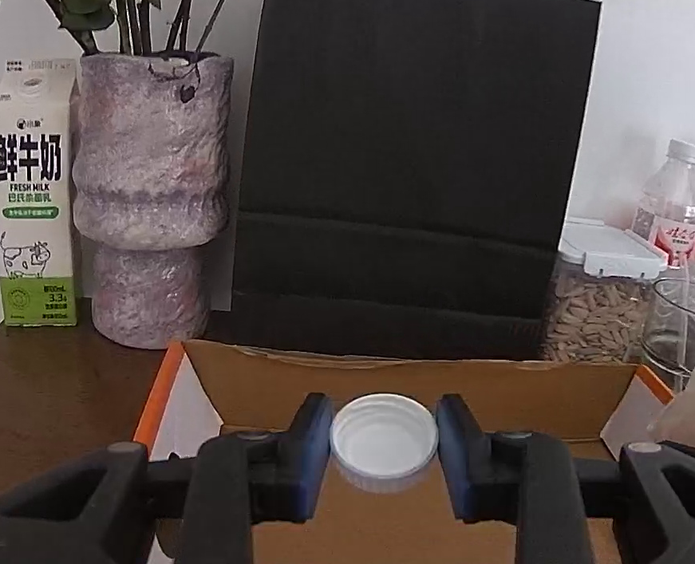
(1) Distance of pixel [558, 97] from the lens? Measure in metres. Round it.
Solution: 0.41m
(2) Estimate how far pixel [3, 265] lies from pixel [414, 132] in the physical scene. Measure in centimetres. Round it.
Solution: 37cm
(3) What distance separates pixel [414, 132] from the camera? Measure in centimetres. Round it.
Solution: 43cm
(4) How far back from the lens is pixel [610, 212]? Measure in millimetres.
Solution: 573mm
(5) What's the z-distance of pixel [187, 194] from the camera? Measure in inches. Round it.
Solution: 17in
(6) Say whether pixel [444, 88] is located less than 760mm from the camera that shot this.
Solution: yes
